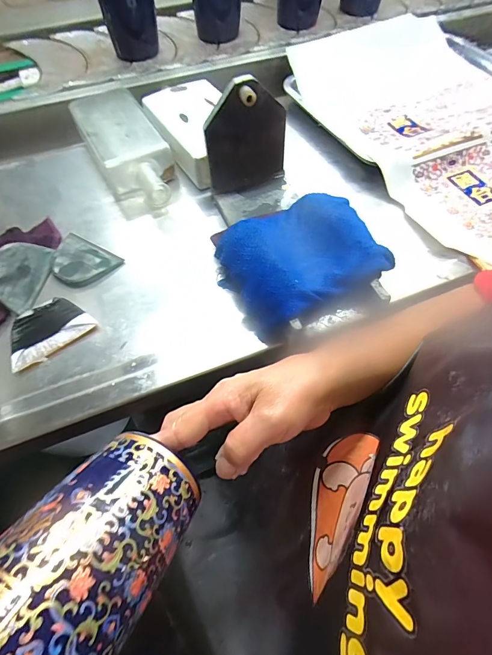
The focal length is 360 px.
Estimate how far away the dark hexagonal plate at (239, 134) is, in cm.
41.4
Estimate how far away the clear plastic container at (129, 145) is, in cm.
49.1
